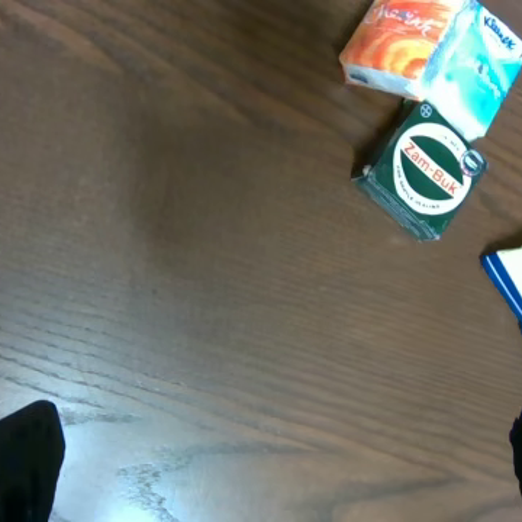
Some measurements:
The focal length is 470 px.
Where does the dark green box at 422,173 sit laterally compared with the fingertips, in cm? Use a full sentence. The horizontal offset in the image from the tool tip to the dark green box at 422,173 is 8.5 cm to the right.
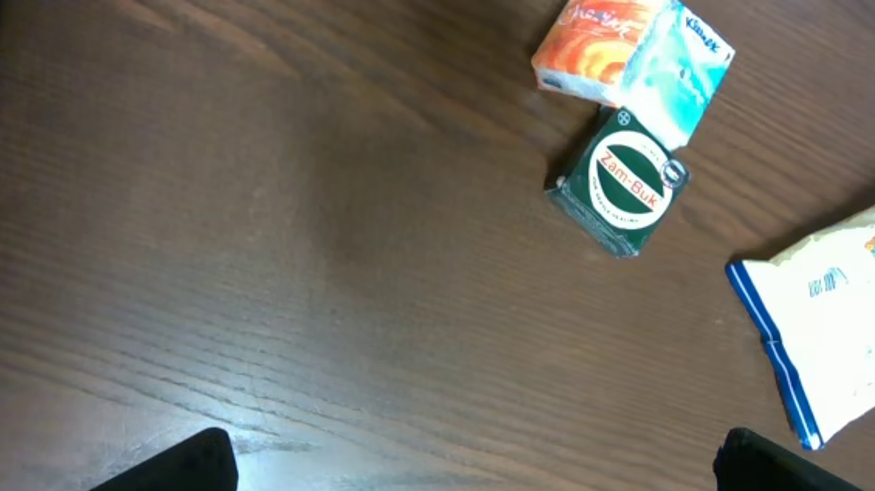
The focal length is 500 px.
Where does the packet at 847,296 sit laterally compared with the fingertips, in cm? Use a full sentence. The horizontal offset in the image from the tool tip to the packet at 847,296 is 25.5 cm to the right.
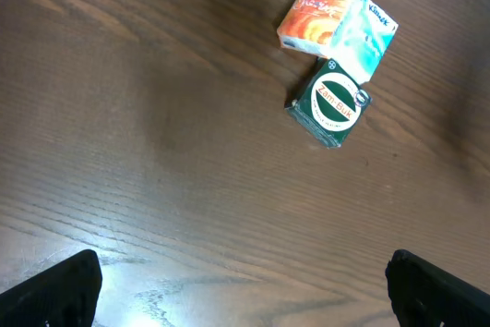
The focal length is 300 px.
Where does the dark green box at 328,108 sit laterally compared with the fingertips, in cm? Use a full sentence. The horizontal offset in the image from the tool tip to the dark green box at 328,108 is 8.3 cm to the right.
